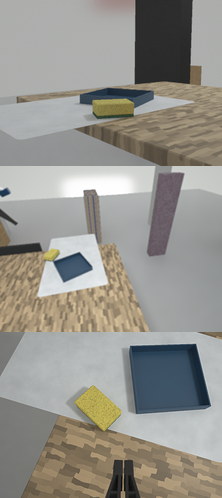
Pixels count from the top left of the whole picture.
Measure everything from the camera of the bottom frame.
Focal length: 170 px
What is the tray seen at (168, 378)'s position relative to the fingertips, in the tool frame? (Unit: centimetres) A rough figure will do. Answer in JSON. Positive means left and up and forward. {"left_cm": -11, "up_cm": 1, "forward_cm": 33}
Sighting down the gripper, is the sponge seen at (98, 408) within 5 cm of that line? Answer in JSON. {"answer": false}
How far in front of the tool tip does the sponge seen at (98, 408) sit along the gripper's axis, ignoring sideways offset? (Unit: centimetres) A rough figure will do. Answer in JSON. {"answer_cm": 24}
